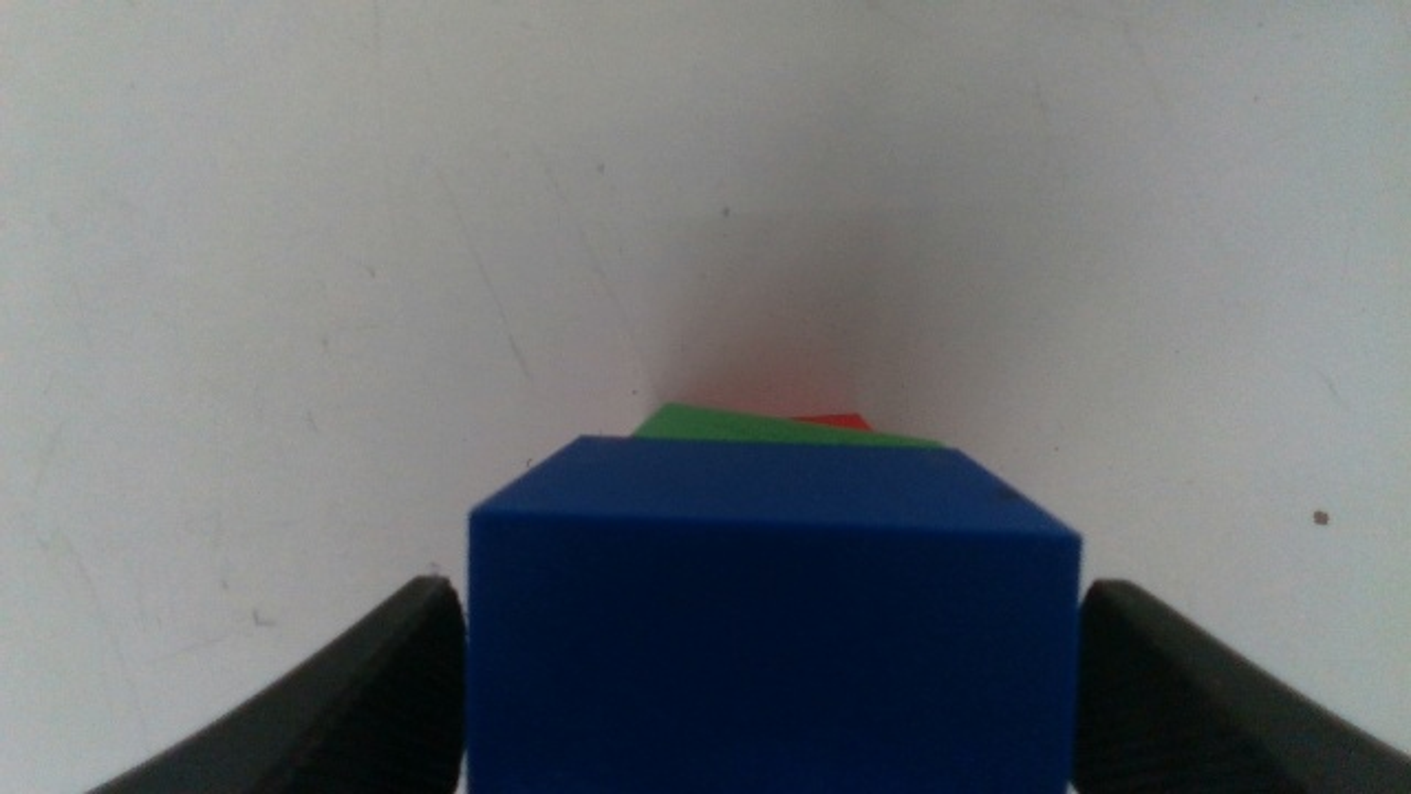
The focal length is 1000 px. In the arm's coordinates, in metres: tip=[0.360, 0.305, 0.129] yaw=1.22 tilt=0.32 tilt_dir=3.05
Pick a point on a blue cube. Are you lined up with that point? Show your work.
Blue cube: pixel (777, 614)
Where the gripper would land: (761, 661)
Gap right in the picture ≈ 0.002 m
Gap up in the picture ≈ 0.009 m
Picture right, in the arm's axes = (cos(yaw), sin(yaw)) = (cos(1.22), sin(1.22)) = (0.344, 0.939)
Picture up, in the arm's axes = (-sin(yaw), cos(yaw)) = (-0.939, 0.344)
Move = gap right × picture right + gap up × picture up = 0.002 × (0.344, 0.939) + 0.009 × (-0.939, 0.344) = (-0.008, 0.005) m
Goal = tip + move = (0.360, 0.305) + (-0.008, 0.005) = (0.352, 0.310) m
Distance to move = √((-0.008)² + 0.005²) = 0.009 m
Lined up (within 0.02 m)? 0.009 < 0.02, so yes
